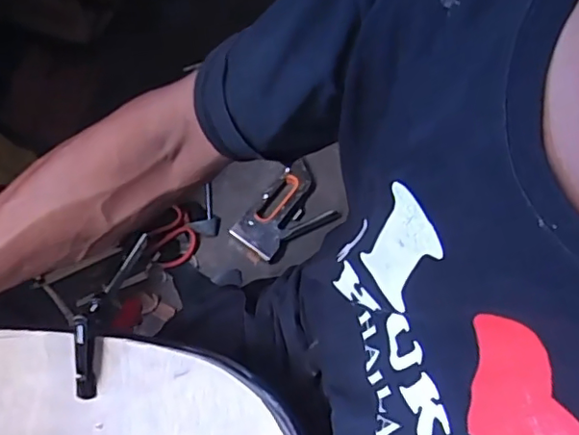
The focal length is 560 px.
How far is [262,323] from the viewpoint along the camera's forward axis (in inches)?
21.48

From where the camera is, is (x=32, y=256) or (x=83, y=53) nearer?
(x=32, y=256)

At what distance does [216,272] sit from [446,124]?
25.65 inches

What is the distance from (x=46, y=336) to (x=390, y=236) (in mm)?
310

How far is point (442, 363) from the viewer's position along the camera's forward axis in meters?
0.333

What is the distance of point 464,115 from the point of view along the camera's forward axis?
0.825 feet

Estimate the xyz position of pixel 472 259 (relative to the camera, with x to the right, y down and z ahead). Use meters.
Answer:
(0.087, 0.020, 0.267)

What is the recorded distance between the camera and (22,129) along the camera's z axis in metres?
1.035

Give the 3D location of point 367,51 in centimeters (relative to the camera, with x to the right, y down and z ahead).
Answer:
(4.2, -8.9, 30.2)

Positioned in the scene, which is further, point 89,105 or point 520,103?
point 89,105

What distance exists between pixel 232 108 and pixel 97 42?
742 millimetres

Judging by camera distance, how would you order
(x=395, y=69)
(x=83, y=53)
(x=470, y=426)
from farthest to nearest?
(x=83, y=53), (x=470, y=426), (x=395, y=69)

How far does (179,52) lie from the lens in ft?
3.600

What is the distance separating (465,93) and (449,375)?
16.7 cm

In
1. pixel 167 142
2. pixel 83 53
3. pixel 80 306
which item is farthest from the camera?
pixel 83 53

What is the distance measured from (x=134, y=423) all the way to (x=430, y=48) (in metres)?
0.392

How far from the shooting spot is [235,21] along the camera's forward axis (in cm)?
113.0

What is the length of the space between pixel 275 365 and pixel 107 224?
0.204m

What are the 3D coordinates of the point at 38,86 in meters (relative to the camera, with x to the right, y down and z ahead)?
(-0.450, -0.236, 1.011)

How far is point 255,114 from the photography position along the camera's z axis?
35.3 cm

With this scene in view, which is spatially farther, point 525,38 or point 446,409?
point 446,409

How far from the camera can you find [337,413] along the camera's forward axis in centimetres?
44.2

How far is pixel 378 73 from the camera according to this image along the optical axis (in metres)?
0.298
